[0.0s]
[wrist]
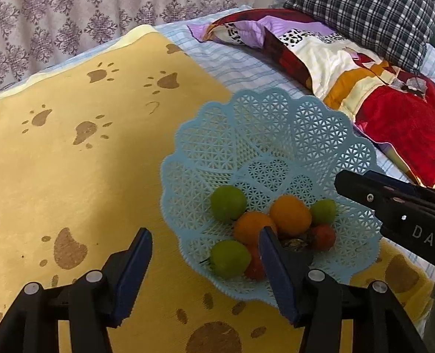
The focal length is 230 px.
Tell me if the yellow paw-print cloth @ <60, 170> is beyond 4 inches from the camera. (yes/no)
yes
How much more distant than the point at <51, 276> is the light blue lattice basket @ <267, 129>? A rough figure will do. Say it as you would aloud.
four inches
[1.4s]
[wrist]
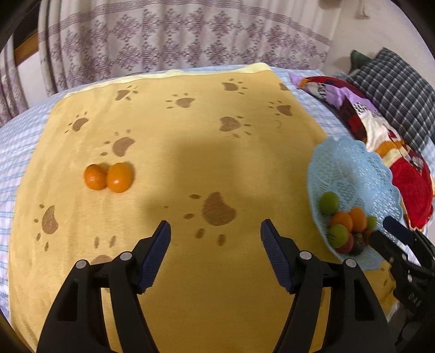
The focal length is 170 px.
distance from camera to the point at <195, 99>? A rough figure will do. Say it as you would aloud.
thirteen inches
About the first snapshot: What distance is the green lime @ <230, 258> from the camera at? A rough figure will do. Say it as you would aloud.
six inches
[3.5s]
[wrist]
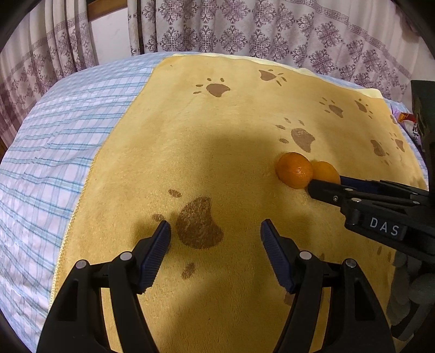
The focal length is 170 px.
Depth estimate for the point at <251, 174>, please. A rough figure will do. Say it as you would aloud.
six inches
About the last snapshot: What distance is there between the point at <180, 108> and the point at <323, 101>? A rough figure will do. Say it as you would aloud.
eleven inches
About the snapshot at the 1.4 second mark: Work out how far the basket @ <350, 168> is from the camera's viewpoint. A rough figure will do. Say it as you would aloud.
nine inches
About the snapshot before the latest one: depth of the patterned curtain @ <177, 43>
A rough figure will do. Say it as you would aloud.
twenty-two inches
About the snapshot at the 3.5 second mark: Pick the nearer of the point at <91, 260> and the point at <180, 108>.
the point at <91, 260>
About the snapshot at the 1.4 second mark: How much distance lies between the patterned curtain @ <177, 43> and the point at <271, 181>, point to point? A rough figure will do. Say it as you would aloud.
twenty-nine inches
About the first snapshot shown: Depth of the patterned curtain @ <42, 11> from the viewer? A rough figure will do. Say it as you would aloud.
sixteen inches
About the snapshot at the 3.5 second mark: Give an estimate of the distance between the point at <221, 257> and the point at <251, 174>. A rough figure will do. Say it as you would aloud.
three inches
